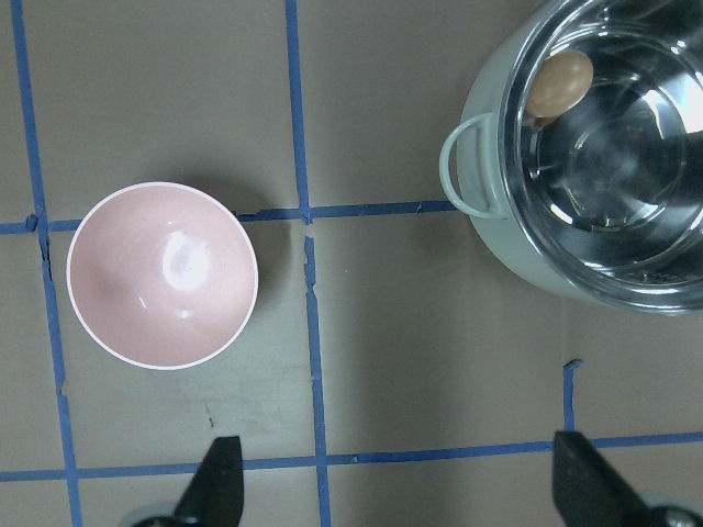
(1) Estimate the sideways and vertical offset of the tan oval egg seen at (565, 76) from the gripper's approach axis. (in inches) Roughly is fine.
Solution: Move the gripper 6in to the right and 7in up.
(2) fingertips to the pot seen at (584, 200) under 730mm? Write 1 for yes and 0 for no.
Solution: 1
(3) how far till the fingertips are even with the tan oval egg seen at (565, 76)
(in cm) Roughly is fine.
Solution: Roughly 25cm.
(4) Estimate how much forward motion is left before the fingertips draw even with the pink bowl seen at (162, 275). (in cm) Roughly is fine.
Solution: 30cm ahead.
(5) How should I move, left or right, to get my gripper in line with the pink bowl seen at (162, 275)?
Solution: The answer is left.
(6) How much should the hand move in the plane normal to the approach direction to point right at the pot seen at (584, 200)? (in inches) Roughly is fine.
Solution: Aligning the claw with the pot seen at (584, 200) in the end effector's frame takes 7in to the right and 3in up.
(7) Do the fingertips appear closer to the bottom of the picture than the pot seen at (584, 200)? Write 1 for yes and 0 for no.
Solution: 1.
